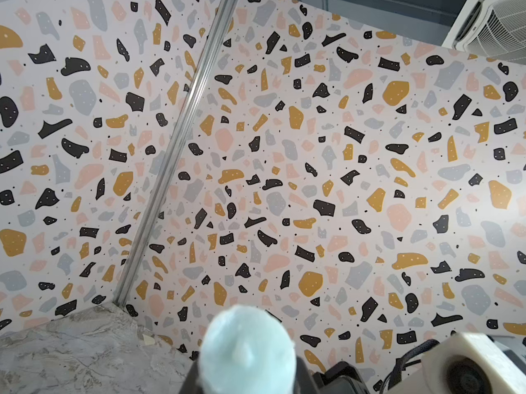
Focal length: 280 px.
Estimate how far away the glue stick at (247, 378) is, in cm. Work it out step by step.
Actual size ~ 2.2 cm
Edge pixels: (200, 378), (294, 378)
Apparent size = 294 - 200 = 94 px
Distance from the camera = focal length * actual size / apparent size = 280 * 2.2 / 94 = 6.6 cm
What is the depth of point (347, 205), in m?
0.708
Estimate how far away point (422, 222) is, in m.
0.658
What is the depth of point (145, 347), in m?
0.687
